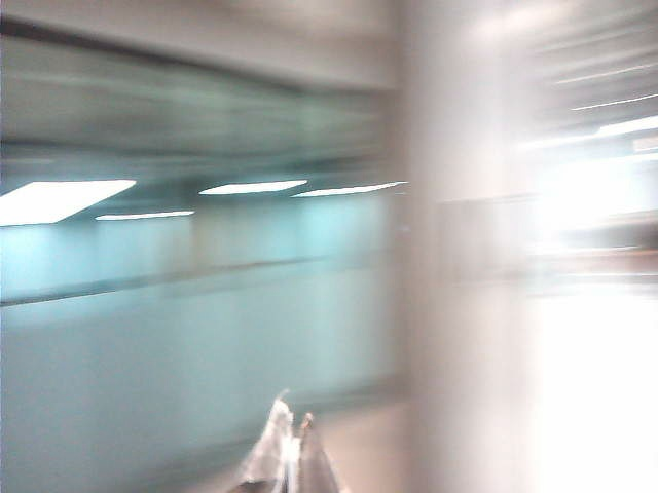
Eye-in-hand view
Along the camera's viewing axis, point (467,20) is 162 centimetres out.
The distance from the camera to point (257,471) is 8 centimetres.
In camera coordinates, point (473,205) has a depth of 162 centimetres.
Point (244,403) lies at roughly 154 centimetres from the camera.
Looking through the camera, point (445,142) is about 167 centimetres away.
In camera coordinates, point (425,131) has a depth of 168 centimetres.
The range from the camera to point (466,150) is 166 centimetres.
